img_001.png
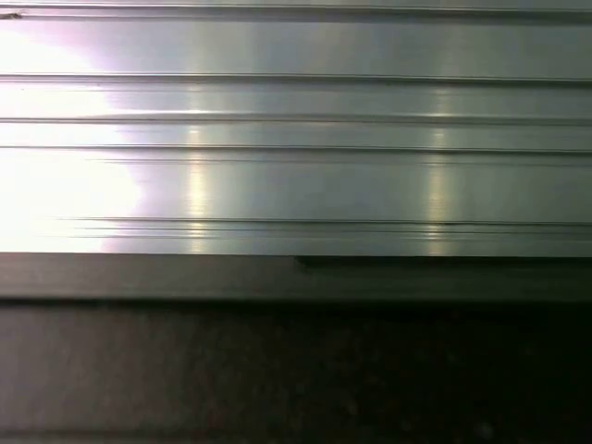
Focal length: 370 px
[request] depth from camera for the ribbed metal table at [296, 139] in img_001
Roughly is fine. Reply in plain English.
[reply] Around 8 inches.
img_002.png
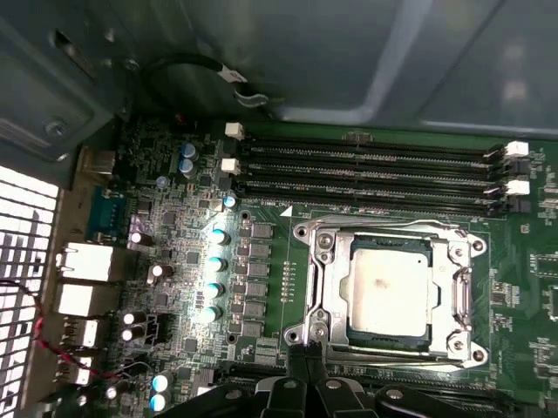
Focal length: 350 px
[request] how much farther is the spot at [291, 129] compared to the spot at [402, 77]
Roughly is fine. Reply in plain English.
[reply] About 2 inches.
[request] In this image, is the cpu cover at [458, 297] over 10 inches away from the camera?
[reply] No
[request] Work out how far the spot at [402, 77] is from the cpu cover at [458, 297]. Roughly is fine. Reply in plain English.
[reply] About 4 inches, straight-line.
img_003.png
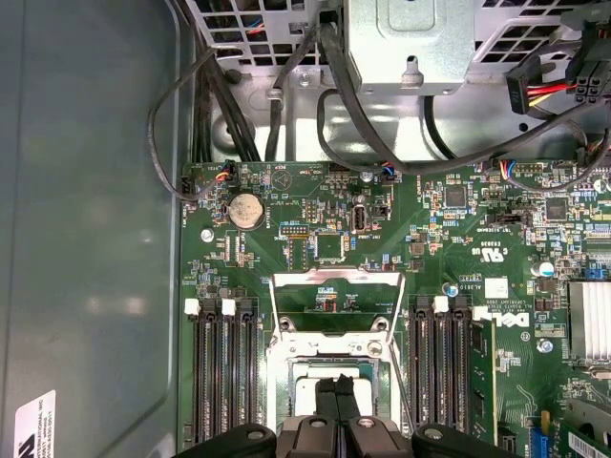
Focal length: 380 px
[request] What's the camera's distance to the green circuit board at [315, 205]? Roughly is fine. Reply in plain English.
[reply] 9 inches.
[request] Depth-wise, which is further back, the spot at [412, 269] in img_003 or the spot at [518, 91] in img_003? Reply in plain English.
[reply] The farther one is the spot at [412, 269] in img_003.
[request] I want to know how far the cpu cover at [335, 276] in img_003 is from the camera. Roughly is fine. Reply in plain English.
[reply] 9 inches, roughly.
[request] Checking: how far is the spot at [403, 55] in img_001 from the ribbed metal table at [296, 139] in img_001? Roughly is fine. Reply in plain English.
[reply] Around 3 inches.
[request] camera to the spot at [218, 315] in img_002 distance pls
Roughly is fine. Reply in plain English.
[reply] Roughly 7 inches from the viewpoint.
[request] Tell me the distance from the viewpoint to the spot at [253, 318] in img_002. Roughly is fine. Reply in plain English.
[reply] The depth is 7 inches.
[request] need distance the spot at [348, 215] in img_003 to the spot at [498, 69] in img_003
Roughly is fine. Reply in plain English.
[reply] Somewhere around 5 inches.
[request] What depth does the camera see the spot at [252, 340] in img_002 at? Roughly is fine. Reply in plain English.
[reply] It's about 7 inches away.
